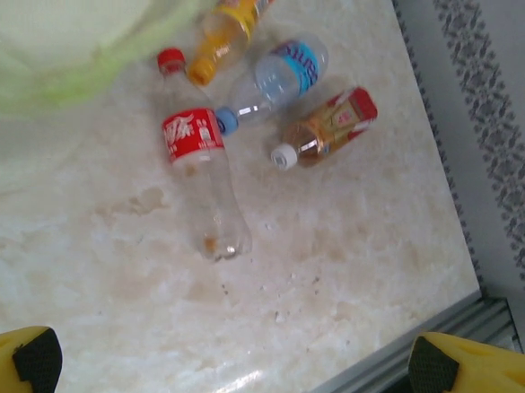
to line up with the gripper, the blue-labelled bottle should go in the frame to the left.
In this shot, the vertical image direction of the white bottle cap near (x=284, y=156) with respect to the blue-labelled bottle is down.
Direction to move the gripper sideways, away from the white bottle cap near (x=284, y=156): left.
